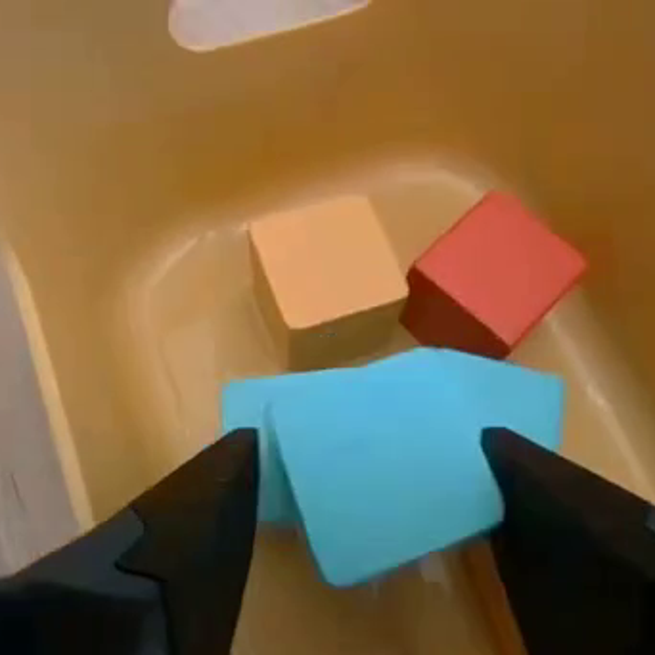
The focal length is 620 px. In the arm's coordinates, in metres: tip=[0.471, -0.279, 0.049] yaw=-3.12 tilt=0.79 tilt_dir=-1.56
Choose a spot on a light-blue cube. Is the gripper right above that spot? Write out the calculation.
Light-blue cube: at (393, 460)
Going straight down, the gripper lands at: (369, 455)
Offset right in the picture ~ 0.003 m
Offset up in the picture ~ -0.004 m
Picture right, in the arm's axes = (cos(yaw), sin(yaw)) = (cos(-3.12), sin(-3.12)) = (-1.000, -0.022)
Picture up, in the arm's axes = (-sin(yaw), cos(yaw)) = (0.022, -1.000)
Move = offset right * picture right + offset up * picture up = 0.003 * (-1.000, -0.022) + (-0.004) * (0.022, -1.000) = (-0.003, 0.004) m
Target = tip + move = (0.471, -0.279) + (-0.003, 0.004) = (0.468, -0.275) m
Distance to move = sqrt((-0.003)**2 + 0.004**2) = 0.005 m
Lined up (within 0.02 m)? 0.005 < 0.02, so yes
